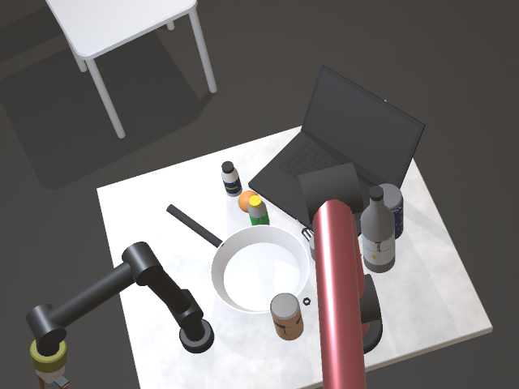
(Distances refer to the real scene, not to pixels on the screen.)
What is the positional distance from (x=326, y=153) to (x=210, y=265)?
1.437 ft

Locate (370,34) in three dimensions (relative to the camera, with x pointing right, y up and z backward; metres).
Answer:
(0.418, 0.605, -3.496)

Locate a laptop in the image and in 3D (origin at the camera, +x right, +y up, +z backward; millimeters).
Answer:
(341, 139), at (211, 140, -2373)

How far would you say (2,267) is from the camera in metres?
3.14

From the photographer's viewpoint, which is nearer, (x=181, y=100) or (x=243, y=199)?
(x=243, y=199)

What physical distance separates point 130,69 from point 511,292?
1.65 metres

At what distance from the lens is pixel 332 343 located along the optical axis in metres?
1.68

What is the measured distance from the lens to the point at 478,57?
11.055ft

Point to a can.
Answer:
(287, 316)

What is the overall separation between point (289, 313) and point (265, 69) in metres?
1.60

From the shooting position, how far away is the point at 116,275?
5.932 ft

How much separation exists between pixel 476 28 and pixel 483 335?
123.8 cm

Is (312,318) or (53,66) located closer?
(312,318)

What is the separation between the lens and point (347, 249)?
176.1 centimetres

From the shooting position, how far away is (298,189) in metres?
2.35

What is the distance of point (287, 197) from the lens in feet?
7.69

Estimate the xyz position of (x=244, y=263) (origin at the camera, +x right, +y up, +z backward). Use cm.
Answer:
(-3.7, -17.0, -226.5)

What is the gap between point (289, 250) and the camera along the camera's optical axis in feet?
7.43
